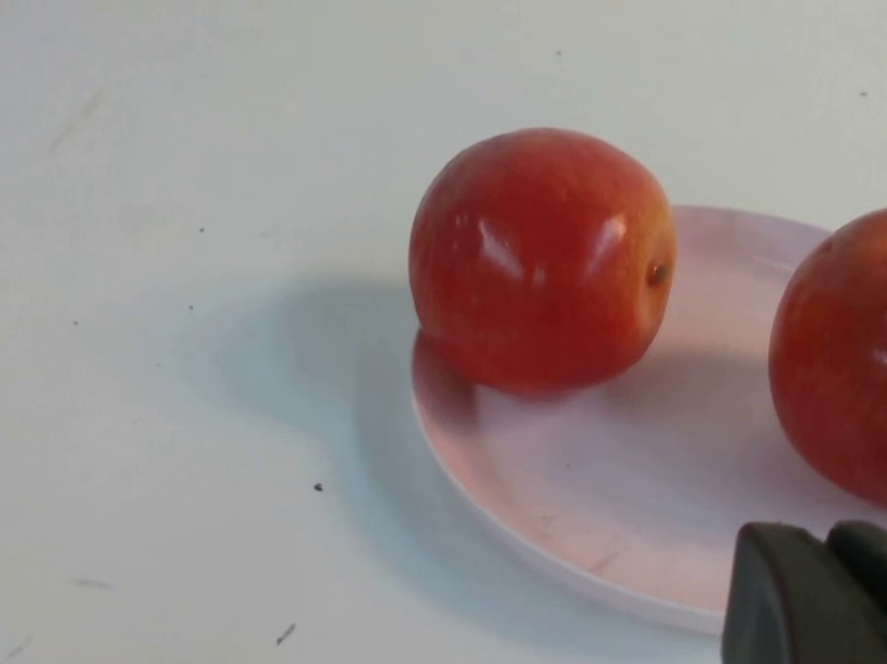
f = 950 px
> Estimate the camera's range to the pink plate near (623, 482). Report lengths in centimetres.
Around 27.7 centimetres.
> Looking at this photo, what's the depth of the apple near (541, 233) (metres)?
Around 0.249 metres.
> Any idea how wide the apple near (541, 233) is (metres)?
Around 0.078 metres.
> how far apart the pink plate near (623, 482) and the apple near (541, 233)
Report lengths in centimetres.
Around 7.8 centimetres.
